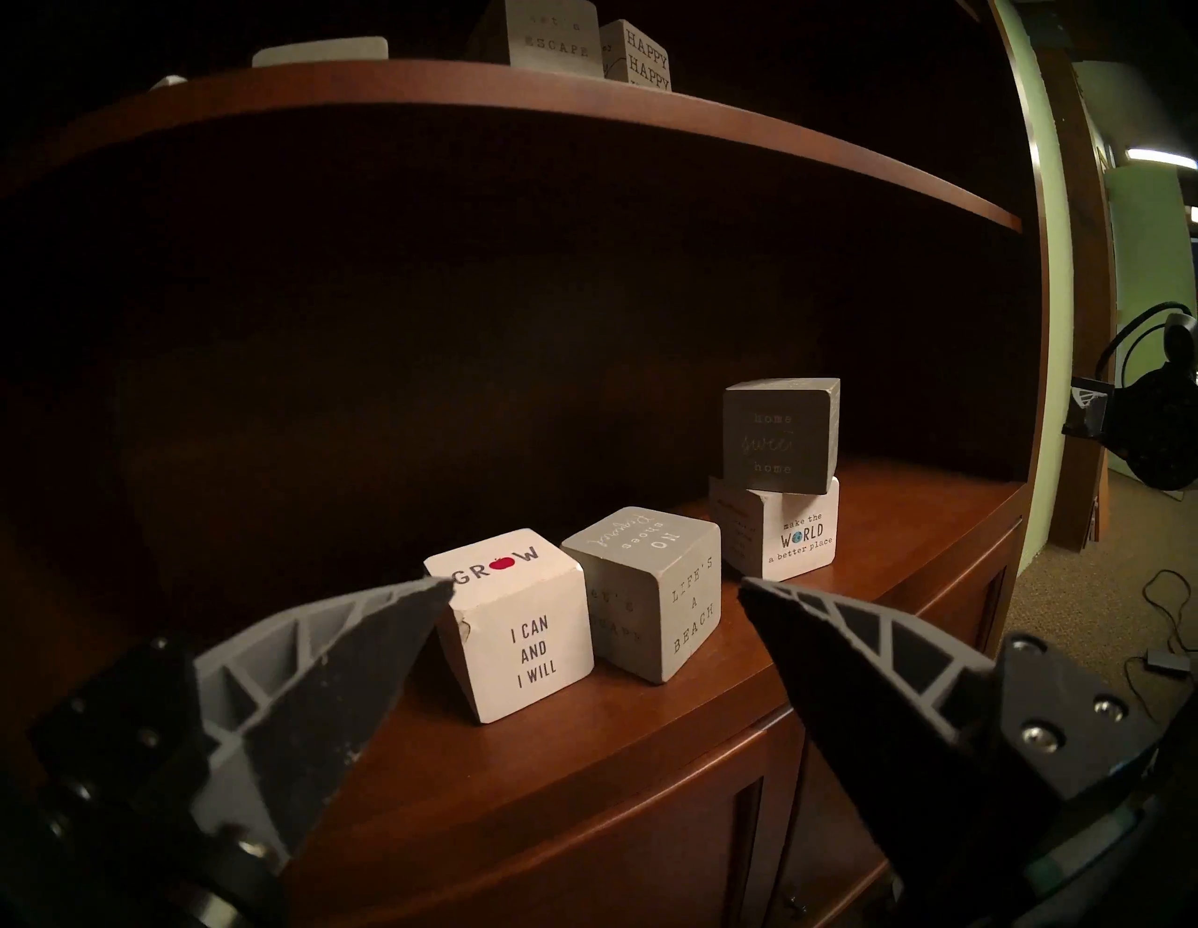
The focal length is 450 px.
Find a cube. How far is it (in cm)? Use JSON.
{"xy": [651, 565], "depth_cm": 24.8}
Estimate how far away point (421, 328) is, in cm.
40.5
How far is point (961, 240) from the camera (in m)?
0.447
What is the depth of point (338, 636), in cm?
7.1
